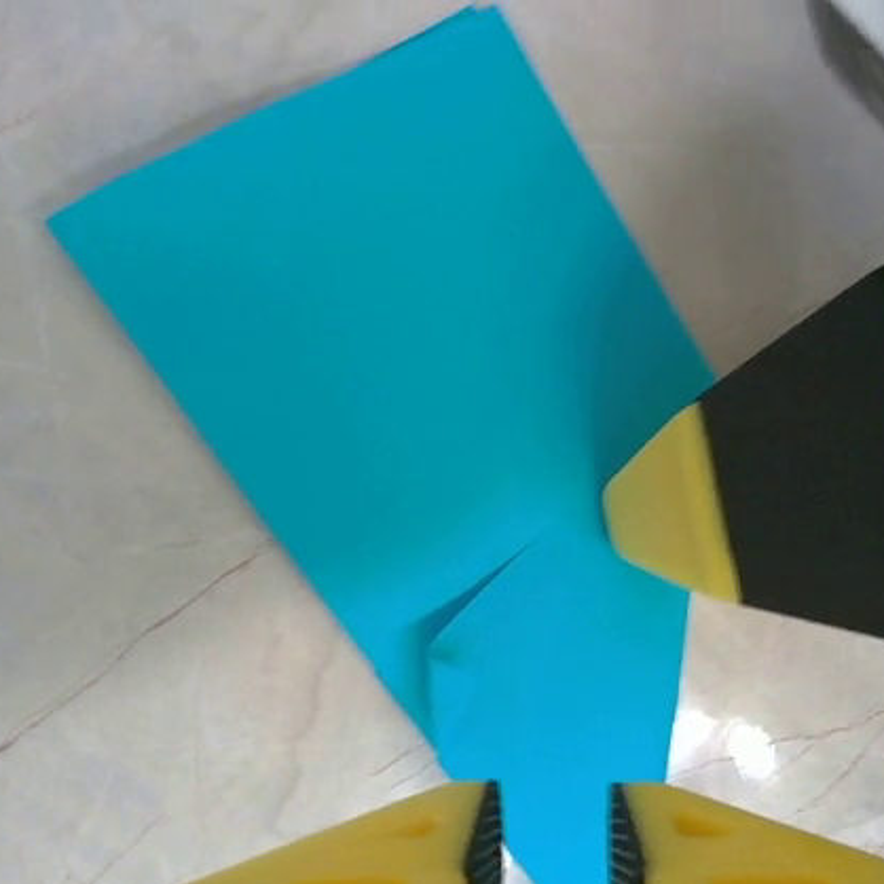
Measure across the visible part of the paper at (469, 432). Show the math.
True size ≈ 9.4 cm
Edges: (282, 542), (673, 313)
Size in the image = √((673 − 282)² + (542 − 313)²) = 453 px
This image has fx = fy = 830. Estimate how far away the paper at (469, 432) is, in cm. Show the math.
Depth = focal length × true size / size in the image = 830 × 9.4 / 453 = 17.2 cm
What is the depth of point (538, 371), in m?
0.171
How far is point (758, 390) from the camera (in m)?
0.134
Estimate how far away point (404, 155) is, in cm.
16.1
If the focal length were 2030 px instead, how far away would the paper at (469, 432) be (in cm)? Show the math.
Depth = focal length × true size / size in the image = 2030 × 9.4 / 453 = 42.1 cm
